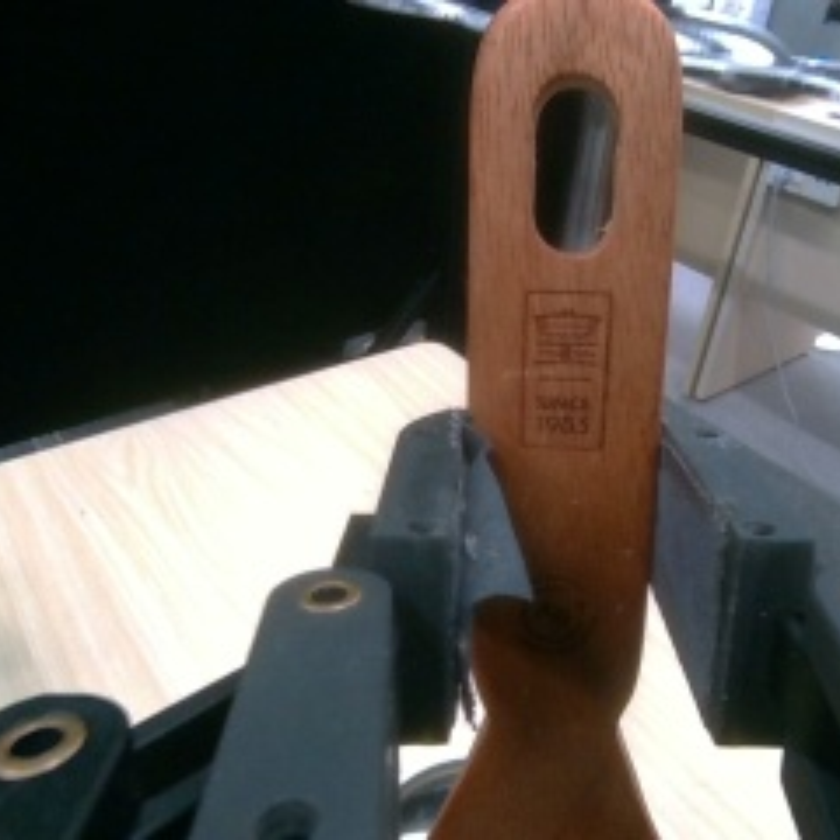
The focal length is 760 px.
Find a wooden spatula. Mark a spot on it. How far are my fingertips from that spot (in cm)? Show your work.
Where the fingertips would meet: pixel (545, 463), depth ≈ 11.2 cm
Wooden spatula: pixel (565, 337), depth ≈ 9.1 cm
Forward = object depth - fingertip depth = 9.1 - 11.2 = -2.1 cm
Right of the fingertips ≈ 0.1 cm
Down from the fingertips ≈ -1.6 cm
Distance = sqrt(forward^2 + right^2 + down^2) = sqrt((-2.1)^2 + 0.1^2 + (-1.6)^2) = 2.6 cm
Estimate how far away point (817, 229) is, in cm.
156.1
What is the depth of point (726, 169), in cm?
166.3
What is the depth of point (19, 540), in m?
0.546
